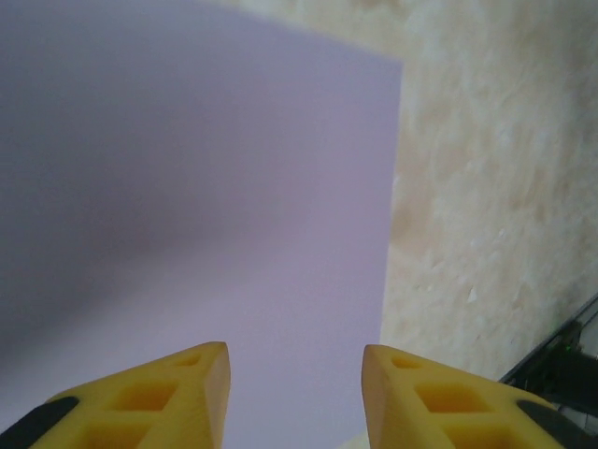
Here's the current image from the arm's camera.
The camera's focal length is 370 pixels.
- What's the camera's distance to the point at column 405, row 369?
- About 7.6 cm.
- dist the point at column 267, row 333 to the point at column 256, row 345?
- Roughly 0.7 cm in a straight line.
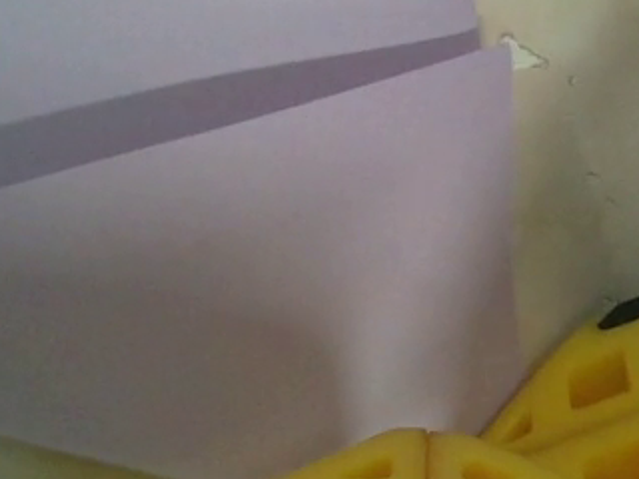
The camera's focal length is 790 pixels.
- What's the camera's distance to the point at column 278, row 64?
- About 9.5 cm.
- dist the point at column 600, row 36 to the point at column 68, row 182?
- Roughly 9.2 cm in a straight line.
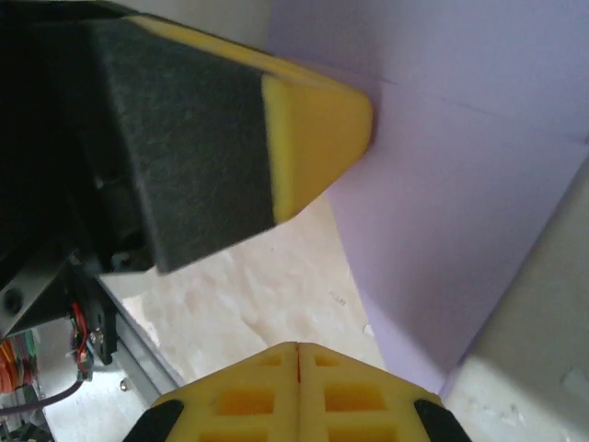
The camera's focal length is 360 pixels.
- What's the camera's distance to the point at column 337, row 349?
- About 13.4 cm.
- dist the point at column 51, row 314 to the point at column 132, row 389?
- Roughly 11.8 cm in a straight line.
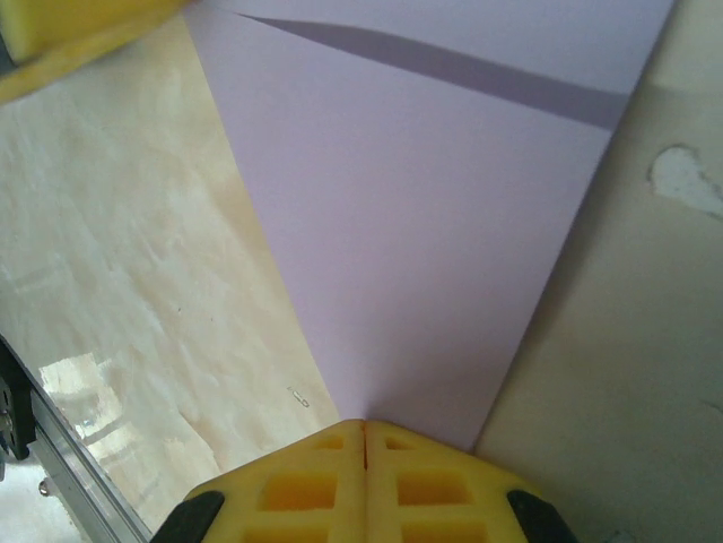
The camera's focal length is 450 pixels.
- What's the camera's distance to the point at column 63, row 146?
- About 15.8 cm.
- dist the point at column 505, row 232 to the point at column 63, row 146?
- Roughly 16.3 cm in a straight line.
